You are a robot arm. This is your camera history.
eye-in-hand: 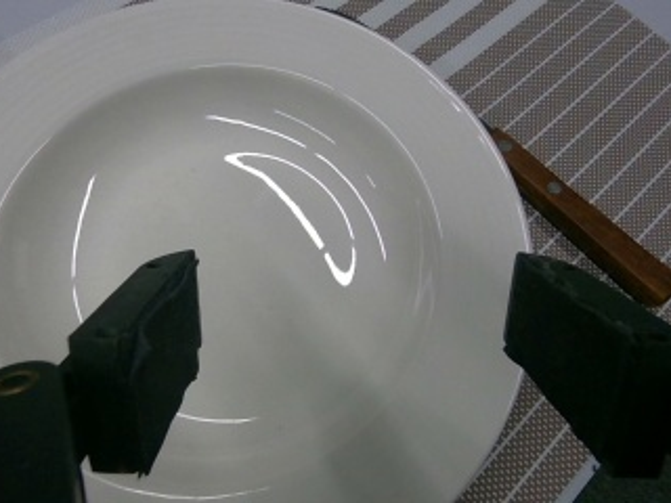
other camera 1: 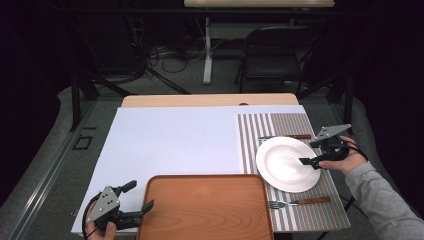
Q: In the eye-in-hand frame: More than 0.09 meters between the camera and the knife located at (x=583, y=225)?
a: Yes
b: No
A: a
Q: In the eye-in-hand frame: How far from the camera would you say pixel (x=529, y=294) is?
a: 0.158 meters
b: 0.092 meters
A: b
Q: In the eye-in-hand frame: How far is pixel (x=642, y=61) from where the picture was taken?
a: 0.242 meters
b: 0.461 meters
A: a
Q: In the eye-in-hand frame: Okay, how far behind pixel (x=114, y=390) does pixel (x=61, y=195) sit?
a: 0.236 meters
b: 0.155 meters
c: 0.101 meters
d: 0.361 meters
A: c
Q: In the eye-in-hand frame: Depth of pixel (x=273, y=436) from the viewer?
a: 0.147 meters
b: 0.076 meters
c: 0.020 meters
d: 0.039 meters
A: a
